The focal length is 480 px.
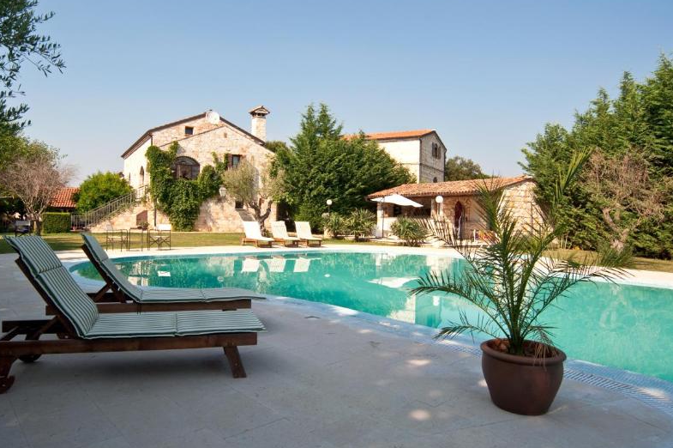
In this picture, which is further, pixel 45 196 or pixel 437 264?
pixel 45 196

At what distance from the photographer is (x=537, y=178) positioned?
73.3 feet

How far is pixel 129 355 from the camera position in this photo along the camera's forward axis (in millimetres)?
4528

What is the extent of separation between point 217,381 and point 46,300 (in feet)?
4.81

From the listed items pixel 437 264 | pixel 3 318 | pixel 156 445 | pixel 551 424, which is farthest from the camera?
pixel 437 264

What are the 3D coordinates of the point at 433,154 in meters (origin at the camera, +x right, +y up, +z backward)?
(6.78, 4.95, -34.21)

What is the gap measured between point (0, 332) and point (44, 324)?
1.51m

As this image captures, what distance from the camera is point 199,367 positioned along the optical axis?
13.8 ft

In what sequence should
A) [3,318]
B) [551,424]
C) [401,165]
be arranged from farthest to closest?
[401,165] > [3,318] > [551,424]

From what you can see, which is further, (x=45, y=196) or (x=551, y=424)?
(x=45, y=196)

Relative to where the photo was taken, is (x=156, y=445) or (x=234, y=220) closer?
(x=156, y=445)

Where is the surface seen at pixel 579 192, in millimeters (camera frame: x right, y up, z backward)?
(9698, 1266, -19795)

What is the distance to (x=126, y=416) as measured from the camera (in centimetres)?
311

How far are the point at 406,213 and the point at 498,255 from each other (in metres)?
23.9

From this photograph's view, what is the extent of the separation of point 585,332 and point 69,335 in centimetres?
721

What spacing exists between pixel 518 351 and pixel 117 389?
301 centimetres

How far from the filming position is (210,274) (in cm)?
1259

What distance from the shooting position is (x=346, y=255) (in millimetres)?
17823

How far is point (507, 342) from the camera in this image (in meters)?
3.77

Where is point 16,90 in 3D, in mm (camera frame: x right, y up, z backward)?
(-2968, 1236, -4246)

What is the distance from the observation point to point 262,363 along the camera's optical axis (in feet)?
14.3

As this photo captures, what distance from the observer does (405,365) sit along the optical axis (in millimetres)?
4446

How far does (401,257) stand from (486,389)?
1372cm
